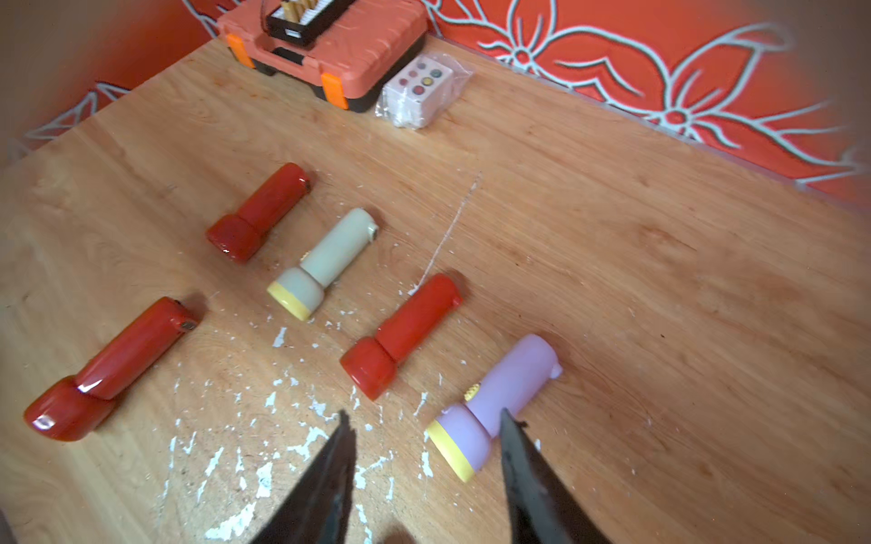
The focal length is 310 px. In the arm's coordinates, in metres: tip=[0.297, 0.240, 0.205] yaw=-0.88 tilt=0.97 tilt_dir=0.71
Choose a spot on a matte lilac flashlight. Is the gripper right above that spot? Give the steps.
Matte lilac flashlight: at (464, 429)
Spot straight below the gripper: (433, 444)
Gap right in the image ≈ 0.023 m
Gap up in the image ≈ 0.009 m
Image right, in the arm's axes = (cos(yaw), sin(yaw)) = (cos(-0.88), sin(-0.88)) = (0.637, -0.771)
Image up, in the arm's axes = (-sin(yaw), cos(yaw)) = (0.771, 0.637)
Move = gap right × image right + gap up × image up = 0.023 × (0.637, -0.771) + 0.009 × (0.771, 0.637) = (0.022, -0.012) m
Goal = tip + move = (0.297, 0.240) + (0.022, -0.012) = (0.319, 0.228) m
Distance to move = √(0.022² + (-0.012)²) = 0.025 m
Lined up (within 0.02 m)? 0.025 ≥ 0.02, so no
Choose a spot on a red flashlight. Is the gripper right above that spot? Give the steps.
Red flashlight: at (376, 356)
Spot straight below the gripper: (433, 444)
Gap right in the image ≈ -0.048 m
Gap up in the image ≈ 0.062 m
Image right, in the arm's axes = (cos(yaw), sin(yaw)) = (cos(-0.88), sin(-0.88)) = (0.637, -0.771)
Image up, in the arm's axes = (-sin(yaw), cos(yaw)) = (0.771, 0.637)
Move = gap right × image right + gap up × image up = -0.048 × (0.637, -0.771) + 0.062 × (0.771, 0.637) = (0.017, 0.077) m
Goal = tip + move = (0.297, 0.240) + (0.017, 0.077) = (0.314, 0.317) m
Distance to move = √(0.017² + 0.077²) = 0.079 m
Lined up (within 0.02 m)? 0.079 ≥ 0.02, so no
